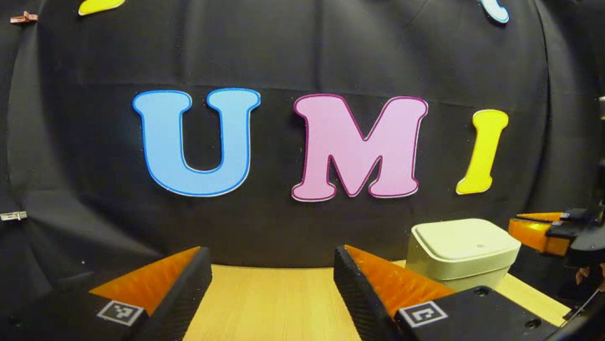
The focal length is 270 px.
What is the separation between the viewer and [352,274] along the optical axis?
4.83 inches

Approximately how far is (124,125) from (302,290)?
28.35 inches

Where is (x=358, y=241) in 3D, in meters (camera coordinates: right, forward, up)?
(0.167, 0.760, -0.240)

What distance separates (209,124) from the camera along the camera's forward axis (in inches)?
23.95

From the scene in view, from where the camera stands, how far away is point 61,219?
593 mm

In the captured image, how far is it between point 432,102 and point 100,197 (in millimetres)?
1004

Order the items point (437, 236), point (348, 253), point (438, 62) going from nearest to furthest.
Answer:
point (348, 253) < point (437, 236) < point (438, 62)

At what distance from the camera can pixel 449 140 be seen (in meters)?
0.677

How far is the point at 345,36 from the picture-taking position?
1.917ft

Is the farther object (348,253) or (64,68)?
(64,68)

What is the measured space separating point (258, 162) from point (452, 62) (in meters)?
0.624

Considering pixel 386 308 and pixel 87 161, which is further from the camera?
pixel 87 161

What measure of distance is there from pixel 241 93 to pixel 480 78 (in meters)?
0.695

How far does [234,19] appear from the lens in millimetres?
550

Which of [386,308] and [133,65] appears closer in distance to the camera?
[386,308]

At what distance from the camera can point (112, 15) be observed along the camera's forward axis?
494 mm

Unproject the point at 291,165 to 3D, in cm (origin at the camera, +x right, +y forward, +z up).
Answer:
(-2.7, 66.1, 1.2)

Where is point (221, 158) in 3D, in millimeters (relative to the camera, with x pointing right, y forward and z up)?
(-197, 635, 31)

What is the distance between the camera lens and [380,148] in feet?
2.183

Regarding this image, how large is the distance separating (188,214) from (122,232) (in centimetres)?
26.3

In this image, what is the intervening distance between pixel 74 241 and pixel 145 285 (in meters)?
0.888

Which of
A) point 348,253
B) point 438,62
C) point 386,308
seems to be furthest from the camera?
point 438,62

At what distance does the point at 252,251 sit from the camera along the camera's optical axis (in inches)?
29.75
